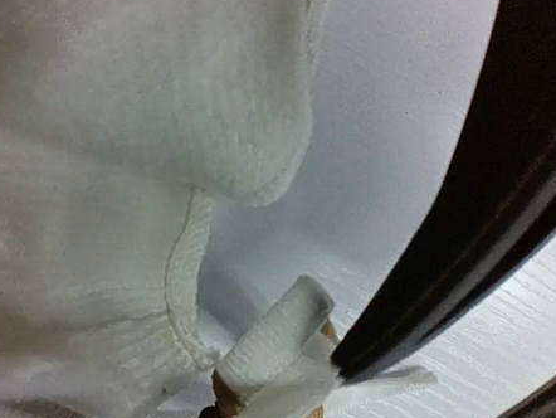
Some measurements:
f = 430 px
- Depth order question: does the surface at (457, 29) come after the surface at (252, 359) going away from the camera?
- yes
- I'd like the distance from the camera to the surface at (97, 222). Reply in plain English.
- Close to 13.9 cm.
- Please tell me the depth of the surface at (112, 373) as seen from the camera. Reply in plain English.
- 13.7 cm from the camera.
